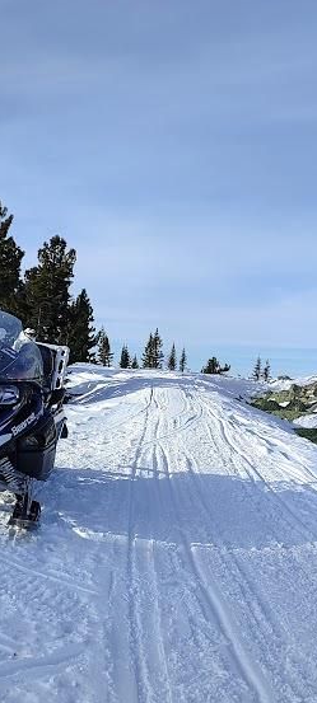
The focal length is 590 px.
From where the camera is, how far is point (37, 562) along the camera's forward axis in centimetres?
478

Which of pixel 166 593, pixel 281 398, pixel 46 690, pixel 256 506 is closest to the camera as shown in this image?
pixel 46 690

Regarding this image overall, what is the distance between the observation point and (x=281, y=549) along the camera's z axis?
5773 mm

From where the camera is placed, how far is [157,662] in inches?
137

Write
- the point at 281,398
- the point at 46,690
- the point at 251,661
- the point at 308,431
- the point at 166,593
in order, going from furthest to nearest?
the point at 281,398 → the point at 308,431 → the point at 166,593 → the point at 251,661 → the point at 46,690

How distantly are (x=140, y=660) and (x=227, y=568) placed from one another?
1813mm

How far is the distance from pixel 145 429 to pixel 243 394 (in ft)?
82.0

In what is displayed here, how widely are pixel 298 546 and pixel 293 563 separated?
0.54 meters

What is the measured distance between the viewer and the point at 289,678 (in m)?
3.45

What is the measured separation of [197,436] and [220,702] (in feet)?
32.0

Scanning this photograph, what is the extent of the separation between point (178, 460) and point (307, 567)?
182 inches

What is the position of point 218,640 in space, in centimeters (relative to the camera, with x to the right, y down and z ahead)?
(40, 195, 383)

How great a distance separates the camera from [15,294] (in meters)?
32.7

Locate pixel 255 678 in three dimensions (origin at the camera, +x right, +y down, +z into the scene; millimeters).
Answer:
(582, 1966, 3406)

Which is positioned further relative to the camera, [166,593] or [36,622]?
[166,593]

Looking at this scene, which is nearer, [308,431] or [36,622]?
[36,622]

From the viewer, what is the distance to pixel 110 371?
35.0m

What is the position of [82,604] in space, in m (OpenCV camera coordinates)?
(-0.55, 1.85, 4.12)

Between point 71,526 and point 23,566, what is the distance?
1.21 metres

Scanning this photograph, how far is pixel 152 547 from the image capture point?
5.54 m

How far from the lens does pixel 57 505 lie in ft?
21.5

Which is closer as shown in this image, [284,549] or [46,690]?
[46,690]

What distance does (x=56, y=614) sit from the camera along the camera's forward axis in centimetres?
391
